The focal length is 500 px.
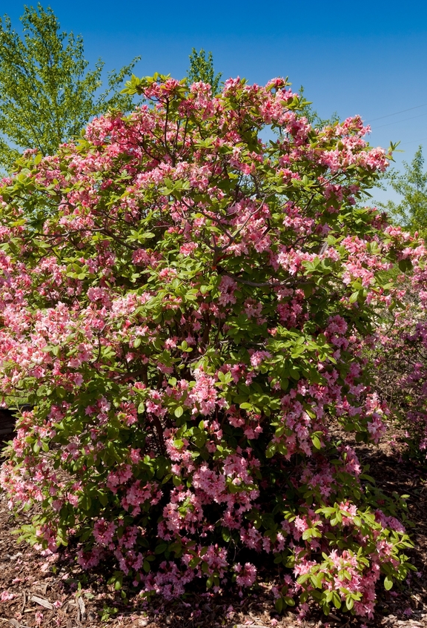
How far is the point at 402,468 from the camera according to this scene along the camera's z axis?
581 cm

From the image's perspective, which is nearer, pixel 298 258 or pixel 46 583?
pixel 298 258

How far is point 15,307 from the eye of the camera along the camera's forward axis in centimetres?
394

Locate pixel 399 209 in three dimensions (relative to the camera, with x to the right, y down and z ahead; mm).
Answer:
(7791, -4386, 21105)

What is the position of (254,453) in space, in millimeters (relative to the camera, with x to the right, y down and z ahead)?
(321, 1091, 3979)

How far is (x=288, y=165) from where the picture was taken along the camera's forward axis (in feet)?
12.2

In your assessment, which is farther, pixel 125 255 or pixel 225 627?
pixel 125 255

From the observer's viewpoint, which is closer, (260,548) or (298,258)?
(298,258)

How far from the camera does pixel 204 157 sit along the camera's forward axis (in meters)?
3.97

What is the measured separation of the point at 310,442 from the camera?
3635 millimetres

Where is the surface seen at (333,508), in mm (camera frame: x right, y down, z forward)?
(803, 1296, 3418)

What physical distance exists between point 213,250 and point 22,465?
224 centimetres

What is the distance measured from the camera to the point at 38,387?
3.27 m

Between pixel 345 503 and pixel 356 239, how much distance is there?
177 centimetres

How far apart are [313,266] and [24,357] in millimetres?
1828

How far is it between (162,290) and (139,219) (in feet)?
3.80

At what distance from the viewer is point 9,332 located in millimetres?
3719

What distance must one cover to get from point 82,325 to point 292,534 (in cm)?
218

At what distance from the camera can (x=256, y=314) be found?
11.6 ft

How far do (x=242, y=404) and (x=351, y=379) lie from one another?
108 cm

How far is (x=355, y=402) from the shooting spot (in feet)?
12.6
